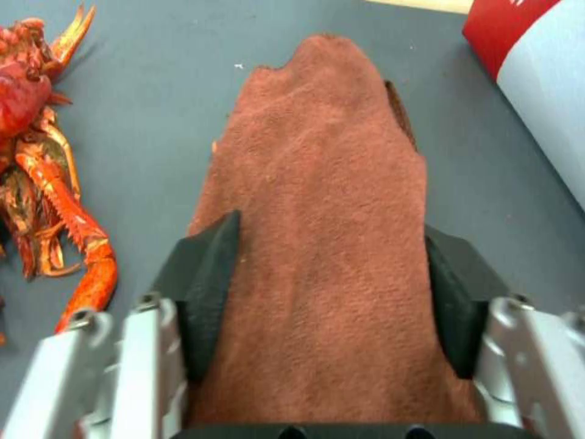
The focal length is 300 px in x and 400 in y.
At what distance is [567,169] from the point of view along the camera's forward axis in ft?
0.562

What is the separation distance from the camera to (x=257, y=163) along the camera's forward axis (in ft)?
0.415

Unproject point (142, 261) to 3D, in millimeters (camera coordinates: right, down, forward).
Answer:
(-64, 12, 126)

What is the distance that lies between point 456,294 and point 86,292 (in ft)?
0.429

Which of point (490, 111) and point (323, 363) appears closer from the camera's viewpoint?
point (323, 363)

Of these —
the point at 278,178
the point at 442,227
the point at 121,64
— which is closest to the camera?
the point at 278,178

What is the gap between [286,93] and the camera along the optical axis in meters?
0.152

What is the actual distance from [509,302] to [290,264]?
2.47 inches

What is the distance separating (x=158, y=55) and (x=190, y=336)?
0.621 ft

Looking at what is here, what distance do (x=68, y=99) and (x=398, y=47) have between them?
0.246 m

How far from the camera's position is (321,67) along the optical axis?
0.150 m

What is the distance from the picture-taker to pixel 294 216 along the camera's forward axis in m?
0.110

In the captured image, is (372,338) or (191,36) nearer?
(372,338)

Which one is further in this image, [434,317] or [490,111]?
[490,111]

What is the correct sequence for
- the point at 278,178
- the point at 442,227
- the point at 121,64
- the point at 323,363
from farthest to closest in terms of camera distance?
the point at 121,64
the point at 442,227
the point at 278,178
the point at 323,363

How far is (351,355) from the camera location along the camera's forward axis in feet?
0.294

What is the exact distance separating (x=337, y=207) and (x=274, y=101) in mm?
60

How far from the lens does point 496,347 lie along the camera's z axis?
0.075 meters

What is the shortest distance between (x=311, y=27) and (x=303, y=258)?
0.208 metres

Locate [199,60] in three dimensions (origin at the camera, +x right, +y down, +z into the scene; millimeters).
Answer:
(-67, -88, 215)

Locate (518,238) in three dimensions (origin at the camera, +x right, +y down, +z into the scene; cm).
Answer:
(11.6, 0.6, 15.2)

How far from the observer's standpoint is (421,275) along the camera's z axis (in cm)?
9.6

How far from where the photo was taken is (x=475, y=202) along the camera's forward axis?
0.163 m
